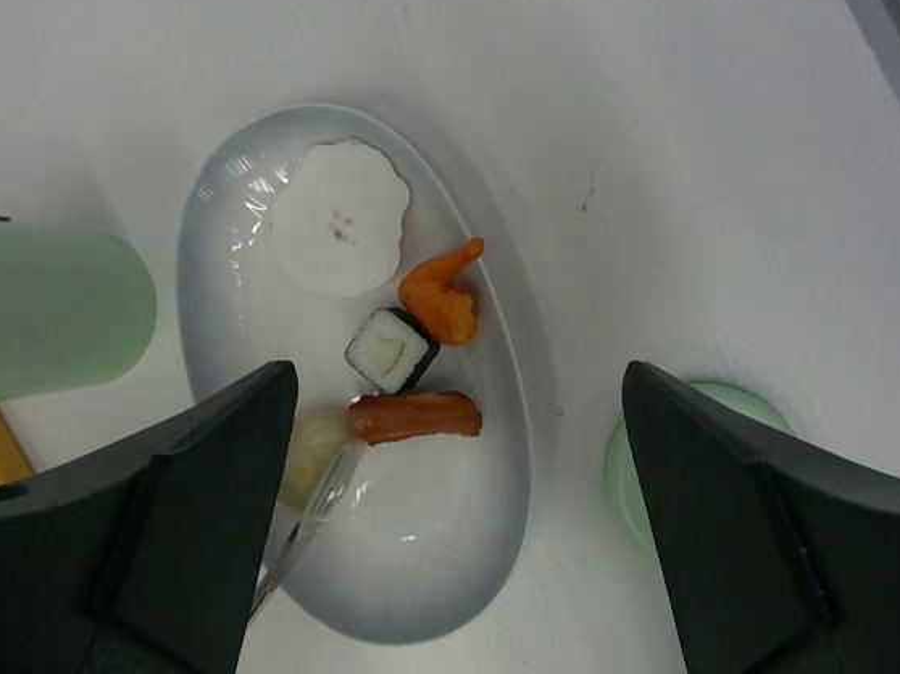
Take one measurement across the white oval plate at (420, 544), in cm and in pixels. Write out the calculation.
Real span ≈ 31.2 cm
Edge pixels: (323, 104), (385, 643)
Span in the image = √((385 − 323)² + (643 − 104)²) = 543 px
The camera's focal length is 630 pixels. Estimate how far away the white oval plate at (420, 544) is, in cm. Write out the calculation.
Depth = focal length × real span ÷ span in the image = 630 × 31.2 ÷ 543 = 36.2 cm
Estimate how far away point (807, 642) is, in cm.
7.2
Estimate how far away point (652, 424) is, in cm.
12.7
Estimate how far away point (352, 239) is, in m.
0.376
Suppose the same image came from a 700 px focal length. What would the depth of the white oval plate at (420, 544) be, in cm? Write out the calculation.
Depth = focal length × real span ÷ span in the image = 700 × 31.2 ÷ 543 = 40.2 cm
